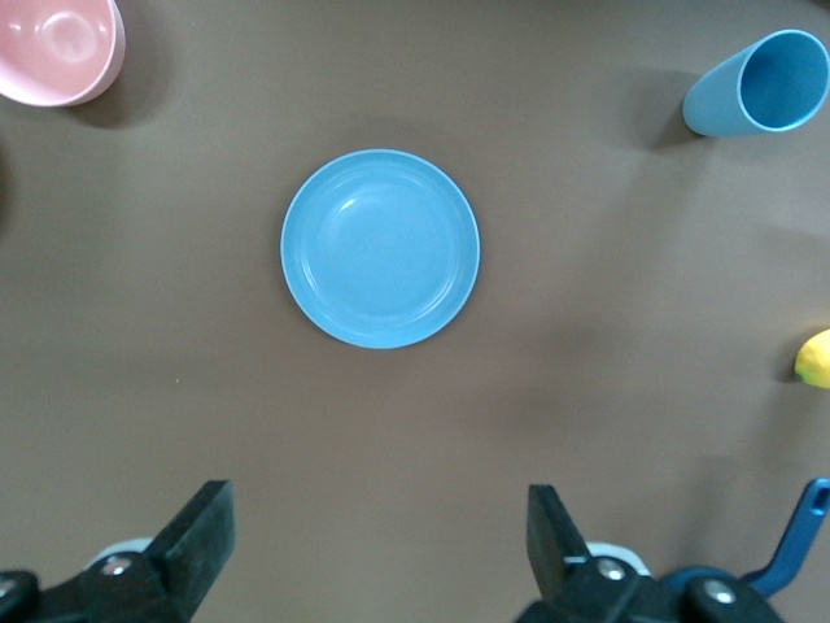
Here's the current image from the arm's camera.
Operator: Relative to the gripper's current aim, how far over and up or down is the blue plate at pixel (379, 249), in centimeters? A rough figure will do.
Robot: left: 3; up: 8
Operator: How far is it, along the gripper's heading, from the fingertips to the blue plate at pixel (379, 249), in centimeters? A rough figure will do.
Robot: 37
